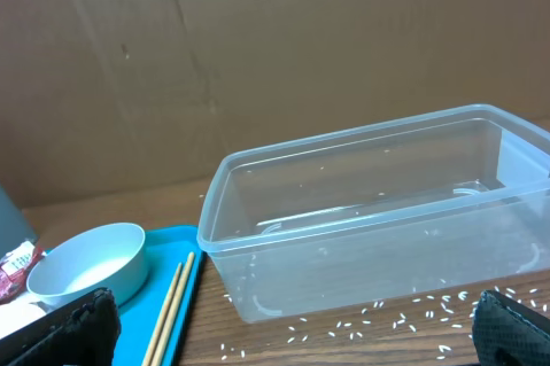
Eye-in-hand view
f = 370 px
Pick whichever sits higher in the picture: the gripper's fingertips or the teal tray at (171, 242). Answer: The teal tray at (171, 242) is higher in the picture.
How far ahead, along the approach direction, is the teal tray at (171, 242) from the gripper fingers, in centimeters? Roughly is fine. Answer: Something like 33 cm.
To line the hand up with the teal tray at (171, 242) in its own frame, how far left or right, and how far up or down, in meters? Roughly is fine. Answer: It's 0.16 m to the left and 0.21 m down.
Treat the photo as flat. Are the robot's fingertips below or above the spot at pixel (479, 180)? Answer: The robot's fingertips appear below the spot at pixel (479, 180) in the photo.
